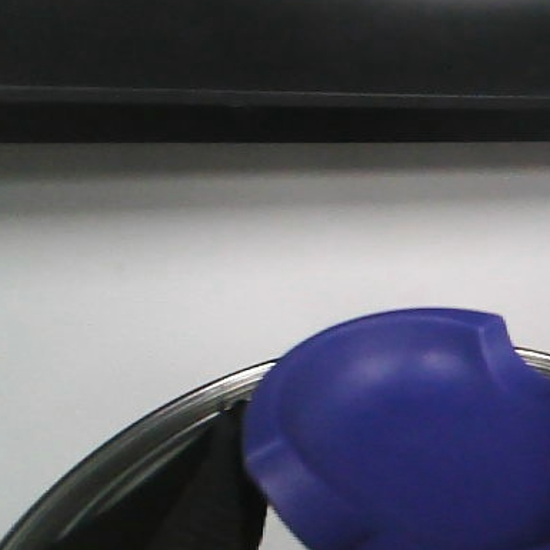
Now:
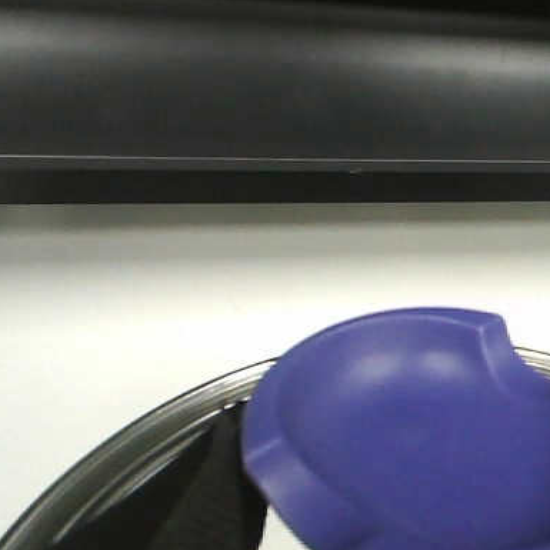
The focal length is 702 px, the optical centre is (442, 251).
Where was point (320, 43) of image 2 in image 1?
out of view
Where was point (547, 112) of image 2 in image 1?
[459, 41]
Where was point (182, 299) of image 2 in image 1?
[51, 257]
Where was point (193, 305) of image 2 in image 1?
[65, 263]
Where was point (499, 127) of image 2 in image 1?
[405, 57]
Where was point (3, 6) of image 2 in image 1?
out of view
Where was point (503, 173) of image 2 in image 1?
[409, 106]
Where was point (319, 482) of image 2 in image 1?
on the gripper
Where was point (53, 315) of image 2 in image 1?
out of view
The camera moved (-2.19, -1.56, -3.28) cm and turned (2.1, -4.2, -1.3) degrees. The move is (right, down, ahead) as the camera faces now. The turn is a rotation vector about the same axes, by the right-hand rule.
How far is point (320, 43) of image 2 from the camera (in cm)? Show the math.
Same point in image 1: out of view, so can't triangulate
Depth by eye ≈ 36.5 cm
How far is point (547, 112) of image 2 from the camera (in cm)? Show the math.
Same point in image 1: (459, 41)
Lens distortion: small
Without the rotation = (459, 41) rotated by (-2.1, 4.2, 1.3) degrees = (515, 69)
Shift in y = 69 − 112 = -43 px
Pixels from centre = 69 − 251 = -182 px
Depth = (focal length × move down − pixels from centre × move ahead) ÷ shift = (702 × (-1.56) − (-182) × (-3.28)) ÷ (-43) = (-1095.12 − 596.96) ÷ (-43) = -1692.08 ÷ (-43) = 39.4 cm
